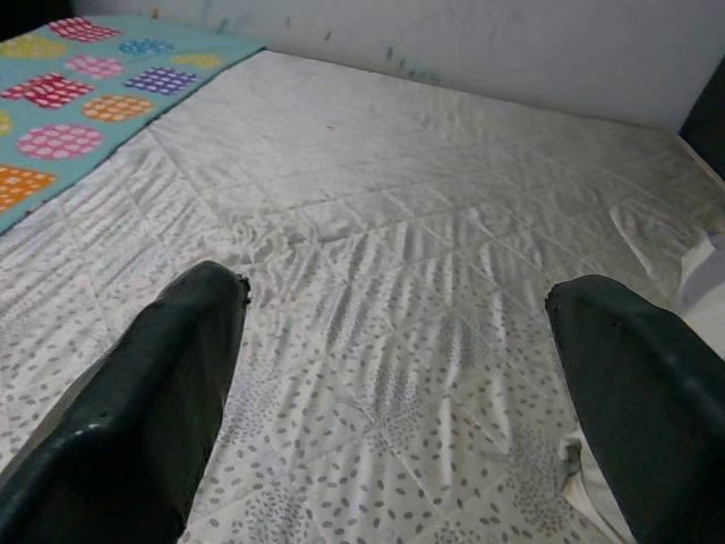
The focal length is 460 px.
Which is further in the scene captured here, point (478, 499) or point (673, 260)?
point (673, 260)

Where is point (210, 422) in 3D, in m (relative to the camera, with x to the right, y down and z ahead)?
(-0.027, 0.027, 0.080)

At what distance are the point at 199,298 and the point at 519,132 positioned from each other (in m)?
1.170

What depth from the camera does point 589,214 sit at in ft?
2.828

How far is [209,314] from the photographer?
0.249 feet

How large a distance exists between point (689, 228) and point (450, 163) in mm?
476

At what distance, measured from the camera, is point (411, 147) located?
0.968 meters

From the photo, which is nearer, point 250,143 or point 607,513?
point 607,513

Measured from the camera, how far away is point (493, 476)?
17.21 inches

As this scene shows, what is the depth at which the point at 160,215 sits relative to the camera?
0.677 m

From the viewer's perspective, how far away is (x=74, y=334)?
1.636ft

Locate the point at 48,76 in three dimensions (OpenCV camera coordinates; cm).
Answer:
(-66.5, -40.7, 96.8)

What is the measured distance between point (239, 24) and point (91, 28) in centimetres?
38.5

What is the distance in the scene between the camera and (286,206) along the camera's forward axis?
73.7 centimetres

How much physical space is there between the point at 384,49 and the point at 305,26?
9.25 inches

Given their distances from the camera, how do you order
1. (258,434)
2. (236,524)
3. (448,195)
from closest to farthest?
(236,524), (258,434), (448,195)

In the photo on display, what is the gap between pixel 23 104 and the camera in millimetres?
869

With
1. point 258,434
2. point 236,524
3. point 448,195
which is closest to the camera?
point 236,524

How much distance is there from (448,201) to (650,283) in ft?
1.150

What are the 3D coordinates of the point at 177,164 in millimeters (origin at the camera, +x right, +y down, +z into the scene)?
(-321, -180, 793)

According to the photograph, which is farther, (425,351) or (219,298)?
(425,351)

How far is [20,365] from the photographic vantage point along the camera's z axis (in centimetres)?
46.2

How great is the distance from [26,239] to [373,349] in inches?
18.84
